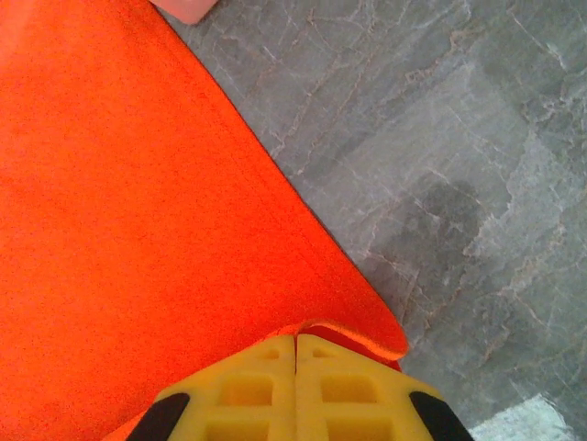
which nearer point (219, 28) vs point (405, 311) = Point (405, 311).
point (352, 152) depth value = 6.7 in.
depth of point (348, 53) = 6.6 in.
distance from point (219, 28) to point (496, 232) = 6.8 in.
